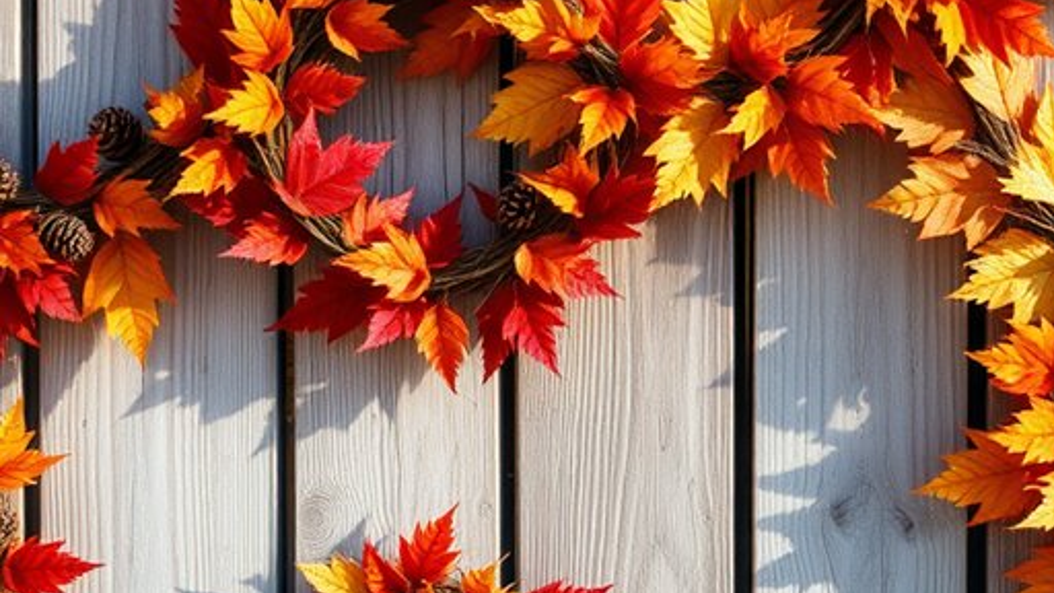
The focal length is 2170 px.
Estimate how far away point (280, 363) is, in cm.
137.2
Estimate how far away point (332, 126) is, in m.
1.362
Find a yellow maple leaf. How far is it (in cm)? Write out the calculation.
Pixel: (126, 291)
Opposite edges: (118, 233), (141, 363)
Size in the image = √((141 - 118)² + (363 - 233)²) = 132 px
Physical size ≈ 8.2 cm
Depth = focal length · physical size / size in the image = 2170 · 8.2 / 132 = 134.8 cm
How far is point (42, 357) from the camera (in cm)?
137.8
